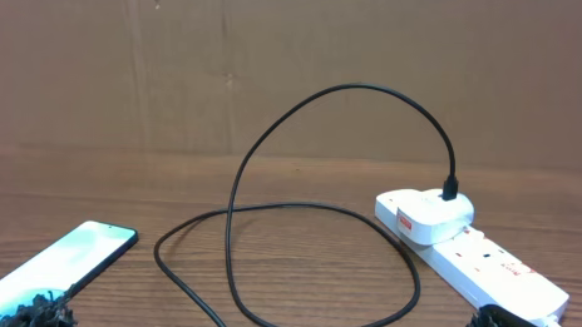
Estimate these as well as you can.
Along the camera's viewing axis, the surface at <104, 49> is 24.1 inches out.
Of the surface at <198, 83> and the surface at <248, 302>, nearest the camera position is the surface at <248, 302>.
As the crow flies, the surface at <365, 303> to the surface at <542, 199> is 12.0 inches.
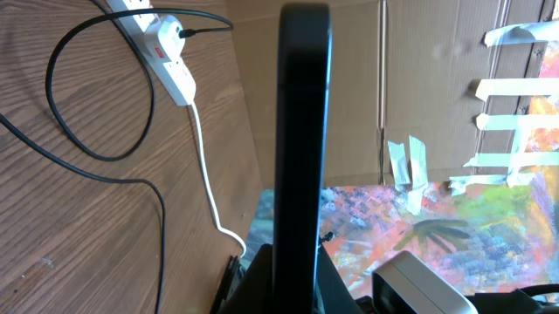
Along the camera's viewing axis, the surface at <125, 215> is 14.7 inches out.
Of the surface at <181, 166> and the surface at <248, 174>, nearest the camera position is the surface at <181, 166>.
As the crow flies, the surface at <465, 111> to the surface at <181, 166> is 33.4 inches.
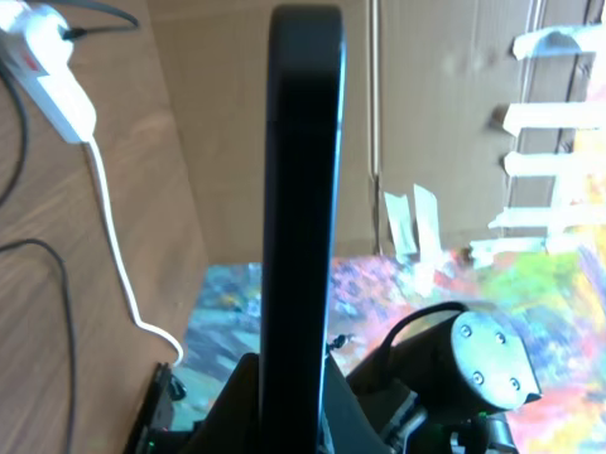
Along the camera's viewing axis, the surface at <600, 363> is 48.4 inches out.
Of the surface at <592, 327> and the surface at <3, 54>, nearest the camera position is the surface at <3, 54>.
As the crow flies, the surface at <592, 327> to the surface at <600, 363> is 5.7 inches.
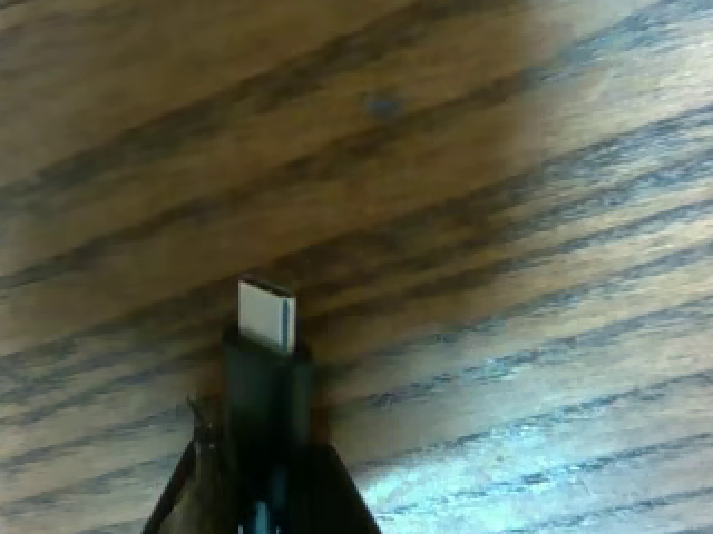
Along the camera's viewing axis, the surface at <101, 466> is 3.9 inches out.
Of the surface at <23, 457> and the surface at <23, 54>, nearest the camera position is the surface at <23, 54>.
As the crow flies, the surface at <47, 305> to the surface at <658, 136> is 3.0 inches.
